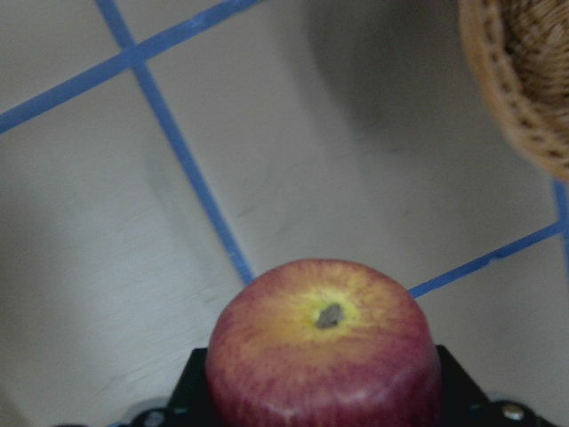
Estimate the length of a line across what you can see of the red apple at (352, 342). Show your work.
True span ≈ 7.5 cm
Endpoints: (210, 342), (432, 342)
Apparent span = 432 − 210 = 222 px
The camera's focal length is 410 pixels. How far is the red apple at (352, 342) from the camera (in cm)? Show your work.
Depth = focal length × true span / apparent span = 410 × 7.5 / 222 = 13.9 cm
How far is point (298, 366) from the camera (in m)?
0.125
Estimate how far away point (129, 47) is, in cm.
24.4
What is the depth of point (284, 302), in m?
0.148
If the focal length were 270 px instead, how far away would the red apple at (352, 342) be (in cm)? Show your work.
Depth = focal length × true span / apparent span = 270 × 7.5 / 222 = 9.1 cm
